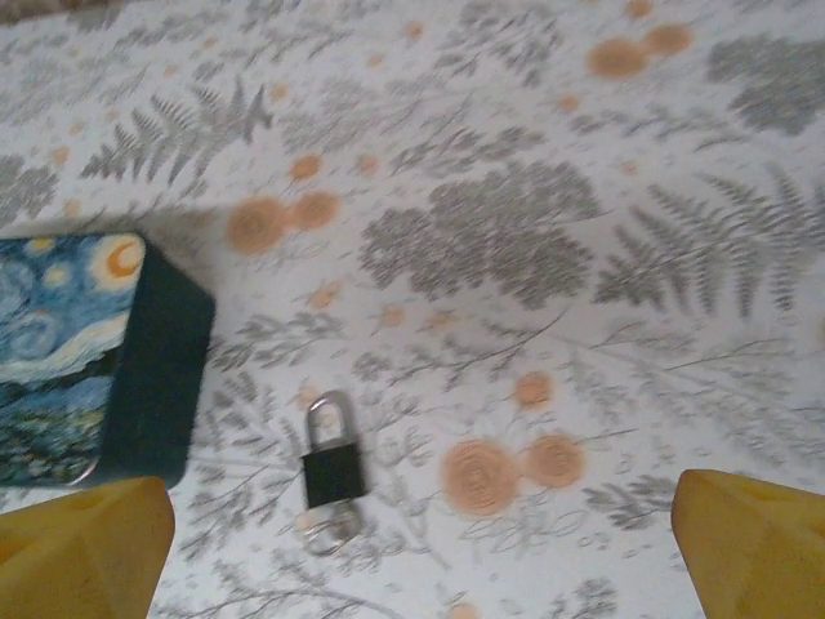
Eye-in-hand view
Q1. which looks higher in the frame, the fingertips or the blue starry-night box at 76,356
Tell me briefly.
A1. The blue starry-night box at 76,356 is higher in the frame.

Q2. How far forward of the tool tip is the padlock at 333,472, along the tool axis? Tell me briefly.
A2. It's 13.6 cm.

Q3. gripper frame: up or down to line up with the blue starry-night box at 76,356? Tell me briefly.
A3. It's down in the gripper's frame.

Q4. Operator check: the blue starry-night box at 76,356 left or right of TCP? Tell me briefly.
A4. Left!

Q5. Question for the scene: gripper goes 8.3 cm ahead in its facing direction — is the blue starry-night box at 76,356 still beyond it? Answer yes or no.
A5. Yes

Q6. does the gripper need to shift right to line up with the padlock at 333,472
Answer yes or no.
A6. No

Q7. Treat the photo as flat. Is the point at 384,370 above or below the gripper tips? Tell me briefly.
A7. In the photo, the point at 384,370 is above the gripper tips.

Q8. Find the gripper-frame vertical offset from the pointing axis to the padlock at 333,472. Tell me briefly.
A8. It's 11.9 cm down.

